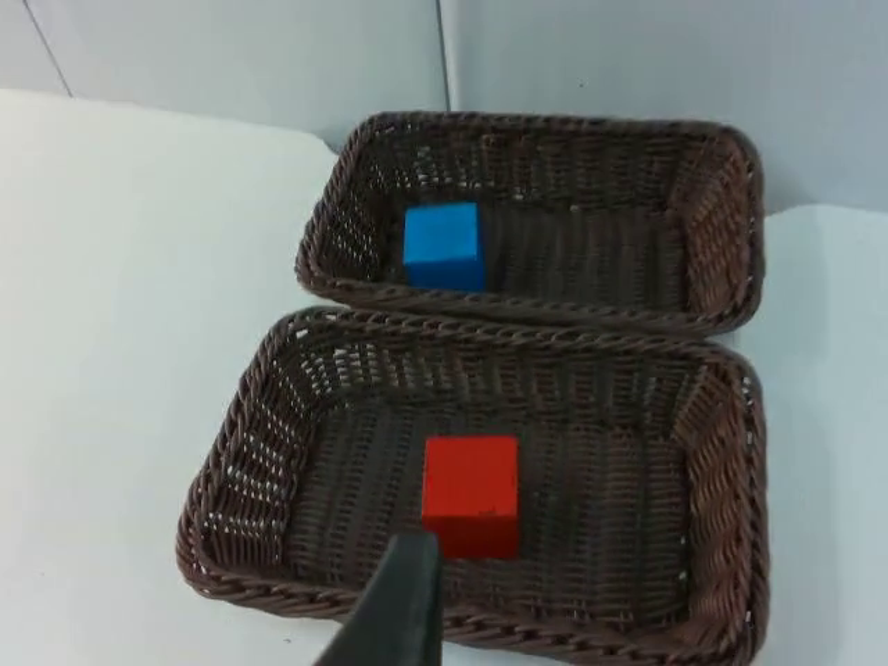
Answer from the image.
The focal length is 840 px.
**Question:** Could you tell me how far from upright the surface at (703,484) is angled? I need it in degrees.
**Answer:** 27 deg

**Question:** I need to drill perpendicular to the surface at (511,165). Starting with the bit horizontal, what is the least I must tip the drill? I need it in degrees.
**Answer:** 13 deg

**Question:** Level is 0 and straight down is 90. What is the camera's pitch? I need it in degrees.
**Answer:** 48 deg

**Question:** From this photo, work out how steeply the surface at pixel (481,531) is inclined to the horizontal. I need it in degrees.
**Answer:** 89 deg

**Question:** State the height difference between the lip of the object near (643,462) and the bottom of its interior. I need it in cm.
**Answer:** 5.2cm

